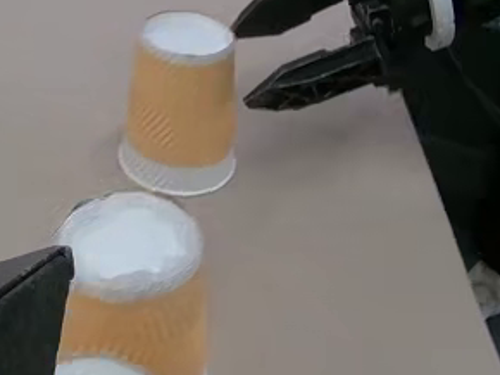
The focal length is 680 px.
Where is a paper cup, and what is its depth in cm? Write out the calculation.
Pixel: (178, 140)
Edges: (177, 12), (177, 194)
Span in pixels = 194 - 12 = 182 px
True span: about 9.7 cm
Depth = focal length * true span / span in pixels = 680 * 9.7 / 182 = 36.2 cm
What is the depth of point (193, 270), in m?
0.234
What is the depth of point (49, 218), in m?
0.359
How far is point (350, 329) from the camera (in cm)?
32.9
